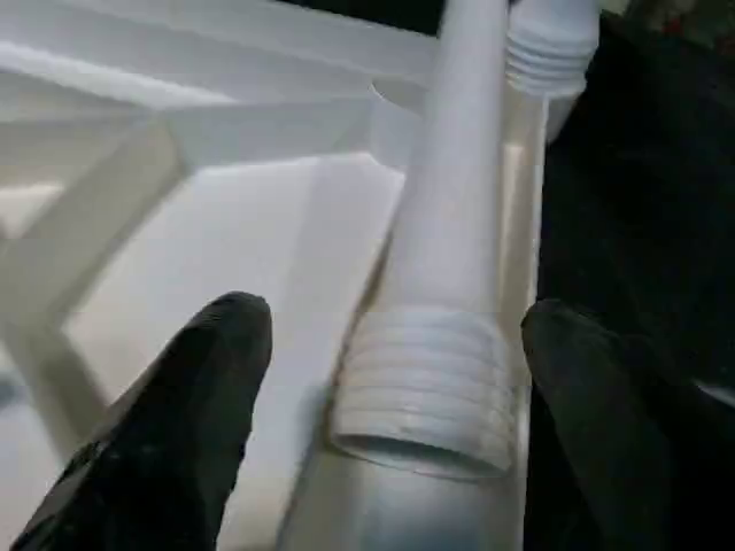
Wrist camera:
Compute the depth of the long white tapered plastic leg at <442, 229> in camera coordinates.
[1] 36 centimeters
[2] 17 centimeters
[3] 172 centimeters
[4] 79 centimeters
2
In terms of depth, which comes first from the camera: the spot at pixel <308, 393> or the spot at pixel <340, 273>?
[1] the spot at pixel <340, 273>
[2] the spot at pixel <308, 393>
2
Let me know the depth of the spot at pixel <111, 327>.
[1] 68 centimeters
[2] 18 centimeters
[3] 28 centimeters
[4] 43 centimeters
2
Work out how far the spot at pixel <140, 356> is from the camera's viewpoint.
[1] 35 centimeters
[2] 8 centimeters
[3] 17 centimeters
3
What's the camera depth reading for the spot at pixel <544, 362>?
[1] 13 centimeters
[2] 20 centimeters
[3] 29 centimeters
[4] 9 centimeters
4
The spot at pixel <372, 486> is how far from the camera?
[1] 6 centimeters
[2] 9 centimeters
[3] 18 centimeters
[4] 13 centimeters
4
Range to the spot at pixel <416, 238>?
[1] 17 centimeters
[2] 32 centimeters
1
